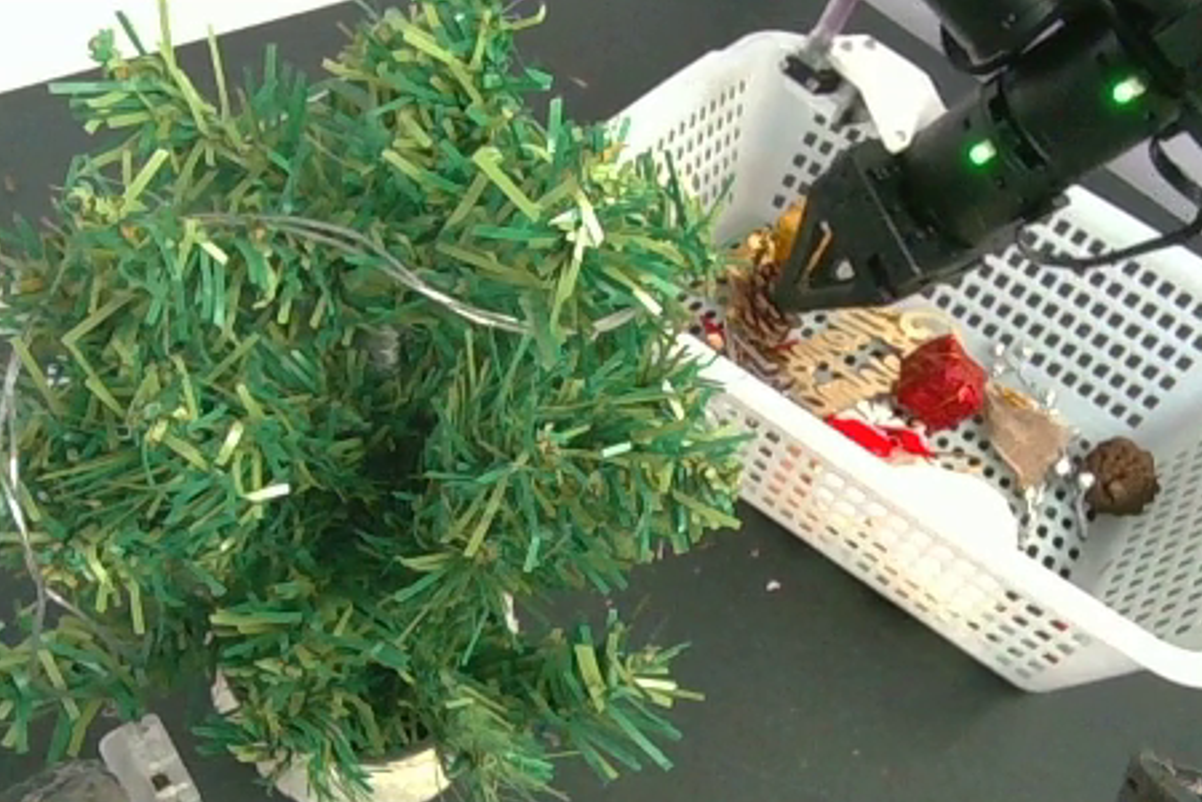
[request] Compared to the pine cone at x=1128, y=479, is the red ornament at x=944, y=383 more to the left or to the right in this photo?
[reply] Left.
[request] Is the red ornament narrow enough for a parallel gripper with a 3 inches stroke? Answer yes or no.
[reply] Yes.
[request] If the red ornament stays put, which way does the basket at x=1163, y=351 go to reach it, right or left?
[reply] Left.
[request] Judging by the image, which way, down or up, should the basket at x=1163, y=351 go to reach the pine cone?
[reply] Down.
